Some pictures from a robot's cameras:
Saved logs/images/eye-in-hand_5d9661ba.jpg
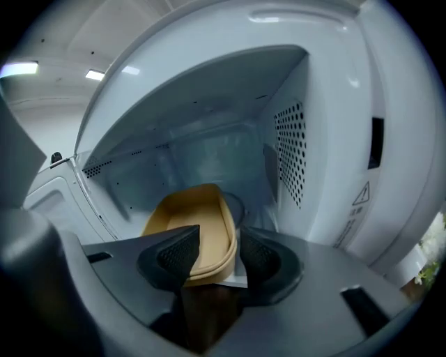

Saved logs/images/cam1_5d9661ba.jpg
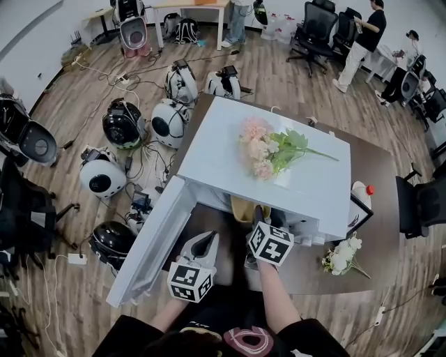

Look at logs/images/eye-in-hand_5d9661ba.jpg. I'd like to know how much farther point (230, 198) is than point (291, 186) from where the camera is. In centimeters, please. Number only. 18.8
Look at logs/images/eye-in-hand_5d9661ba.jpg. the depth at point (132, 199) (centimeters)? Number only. 20.3
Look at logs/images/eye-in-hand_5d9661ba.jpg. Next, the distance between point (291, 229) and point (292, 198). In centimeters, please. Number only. 2.9
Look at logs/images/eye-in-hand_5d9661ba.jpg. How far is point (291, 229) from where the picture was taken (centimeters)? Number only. 7.5
